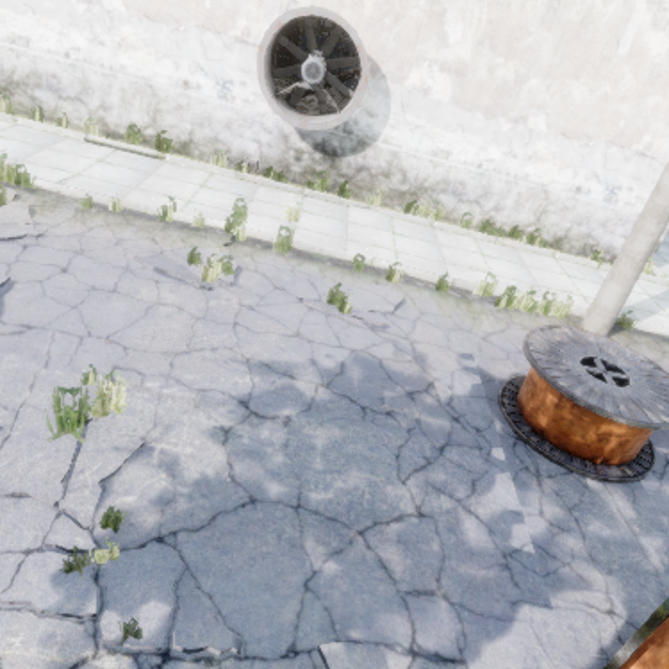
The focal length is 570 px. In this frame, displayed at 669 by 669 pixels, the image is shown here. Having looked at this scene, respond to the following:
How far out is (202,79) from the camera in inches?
487

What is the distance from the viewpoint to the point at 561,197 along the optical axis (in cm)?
1323

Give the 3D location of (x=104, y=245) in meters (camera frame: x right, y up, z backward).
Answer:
(-3.35, 1.29, -8.62)

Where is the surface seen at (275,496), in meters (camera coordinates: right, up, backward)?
(-0.53, -1.49, -5.18)

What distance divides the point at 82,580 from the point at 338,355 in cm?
411

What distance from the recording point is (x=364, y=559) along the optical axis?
15.7ft

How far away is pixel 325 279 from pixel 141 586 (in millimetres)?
6021

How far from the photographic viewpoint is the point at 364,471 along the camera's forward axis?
5708mm

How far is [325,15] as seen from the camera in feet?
36.4

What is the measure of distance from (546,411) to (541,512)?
139 cm

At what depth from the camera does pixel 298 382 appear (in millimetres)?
6764

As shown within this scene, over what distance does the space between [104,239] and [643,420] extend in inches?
302

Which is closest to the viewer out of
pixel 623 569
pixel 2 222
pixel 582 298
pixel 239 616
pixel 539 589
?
pixel 239 616

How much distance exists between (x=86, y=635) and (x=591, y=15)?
43.3 ft

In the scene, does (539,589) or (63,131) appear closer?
(539,589)

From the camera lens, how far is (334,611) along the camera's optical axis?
4322mm

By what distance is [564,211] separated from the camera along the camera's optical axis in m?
13.4

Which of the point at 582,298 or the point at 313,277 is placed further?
the point at 582,298

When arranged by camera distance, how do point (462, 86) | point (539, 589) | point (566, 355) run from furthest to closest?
point (462, 86) > point (566, 355) > point (539, 589)

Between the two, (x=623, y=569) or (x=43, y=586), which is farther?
(x=623, y=569)

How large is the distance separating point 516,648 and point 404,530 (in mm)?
1316

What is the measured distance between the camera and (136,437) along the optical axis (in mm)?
5393

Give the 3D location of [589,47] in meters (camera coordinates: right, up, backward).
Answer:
(5.26, 5.88, -11.69)
